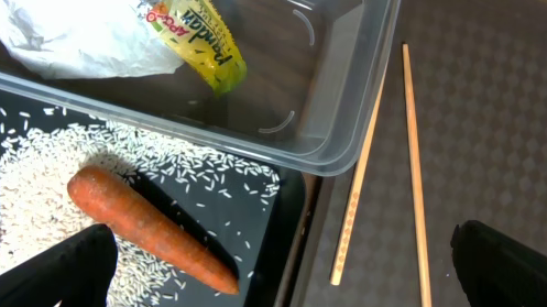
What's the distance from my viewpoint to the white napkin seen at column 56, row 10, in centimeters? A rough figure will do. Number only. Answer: 23
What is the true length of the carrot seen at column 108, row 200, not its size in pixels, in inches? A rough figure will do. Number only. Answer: 5
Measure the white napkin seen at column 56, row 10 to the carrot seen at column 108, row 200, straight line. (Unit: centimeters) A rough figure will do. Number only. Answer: 13
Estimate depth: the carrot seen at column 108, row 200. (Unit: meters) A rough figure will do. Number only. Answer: 0.22
